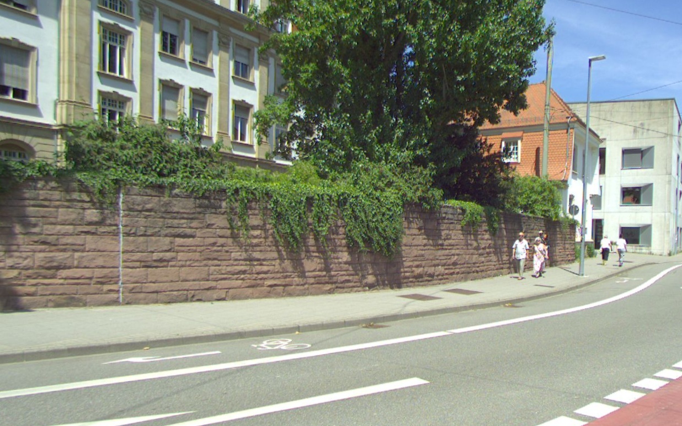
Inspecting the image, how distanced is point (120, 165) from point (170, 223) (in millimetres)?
1425

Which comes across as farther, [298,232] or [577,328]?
[298,232]

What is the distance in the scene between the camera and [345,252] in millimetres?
13666

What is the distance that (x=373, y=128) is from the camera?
1870 centimetres

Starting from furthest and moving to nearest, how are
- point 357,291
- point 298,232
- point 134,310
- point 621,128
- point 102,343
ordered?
1. point 621,128
2. point 357,291
3. point 298,232
4. point 134,310
5. point 102,343

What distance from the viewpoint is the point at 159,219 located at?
11140mm

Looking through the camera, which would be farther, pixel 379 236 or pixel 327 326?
pixel 379 236

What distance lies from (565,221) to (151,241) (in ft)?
74.3

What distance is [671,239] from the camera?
47.1m

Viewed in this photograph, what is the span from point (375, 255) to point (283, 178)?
10.2 ft

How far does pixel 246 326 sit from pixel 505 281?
1079cm

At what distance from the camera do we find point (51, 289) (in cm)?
1024

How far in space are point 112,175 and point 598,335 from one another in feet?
30.0

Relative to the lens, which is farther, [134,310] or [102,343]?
[134,310]

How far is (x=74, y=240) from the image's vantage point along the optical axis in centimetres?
1041

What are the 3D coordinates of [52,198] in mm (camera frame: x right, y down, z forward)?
(-5223, -243, 10288)

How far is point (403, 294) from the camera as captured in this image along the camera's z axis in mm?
13395

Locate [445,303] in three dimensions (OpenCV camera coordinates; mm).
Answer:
(2382, 1985, 12315)

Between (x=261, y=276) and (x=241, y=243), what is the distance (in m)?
0.87

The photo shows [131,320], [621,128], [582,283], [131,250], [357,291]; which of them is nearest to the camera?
[131,320]

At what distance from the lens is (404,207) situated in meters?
15.1

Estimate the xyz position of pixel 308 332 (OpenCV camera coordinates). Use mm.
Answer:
(-537, 1914, 9071)

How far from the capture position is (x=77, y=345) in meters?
7.44
